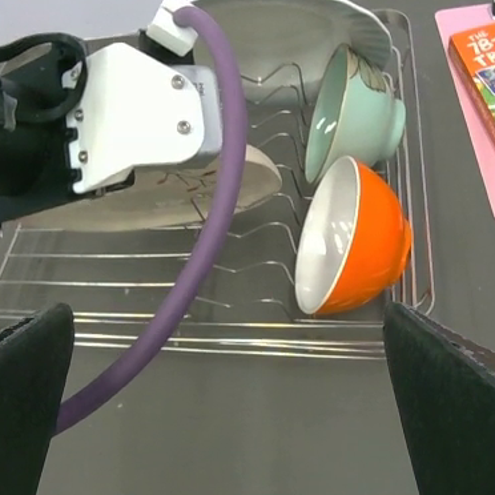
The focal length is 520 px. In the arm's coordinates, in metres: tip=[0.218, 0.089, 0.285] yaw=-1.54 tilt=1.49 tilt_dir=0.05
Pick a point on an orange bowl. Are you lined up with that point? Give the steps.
Orange bowl: pixel (354, 240)
Going straight down, the gripper lands at: (310, 490)
Gap right in the image ≈ 0.048 m
Gap up in the image ≈ 0.121 m
Image right, in the arm's axes = (cos(yaw), sin(yaw)) = (cos(-1.54), sin(-1.54)) = (0.031, -1.000)
Image up, in the arm's axes = (-sin(yaw), cos(yaw)) = (1.000, 0.031)
Move = gap right · image right + gap up · image up = 0.048 · (0.031, -1.000) + 0.121 · (1.000, 0.031) = (0.122, -0.044) m
New position = tip + move = (0.218, 0.089) + (0.122, -0.044) = (0.340, 0.045) m
Length of the move = √(0.122² + (-0.044)²) = 0.130 m
Lined up (within 0.02 m)? 0.130 ≥ 0.02, so no
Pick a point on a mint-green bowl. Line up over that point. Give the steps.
Mint-green bowl: pixel (354, 112)
Going straight down, the gripper lands at: (310, 490)
Gap right in the image ≈ 0.062 m
Gap up in the image ≈ 0.236 m
Image right, in the arm's axes = (cos(yaw), sin(yaw)) = (cos(-1.54), sin(-1.54)) = (0.031, -1.000)
Image up, in the arm's axes = (-sin(yaw), cos(yaw)) = (1.000, 0.031)
Move = gap right · image right + gap up · image up = 0.062 · (0.031, -1.000) + 0.236 · (1.000, 0.031) = (0.238, -0.055) m
New position = tip + move = (0.218, 0.089) + (0.238, -0.055) = (0.456, 0.034) m
Length of the move = √(0.238² + (-0.055)²) = 0.244 m
Lined up before moving (within 0.02 m)? 0.244 ≥ 0.02, so no
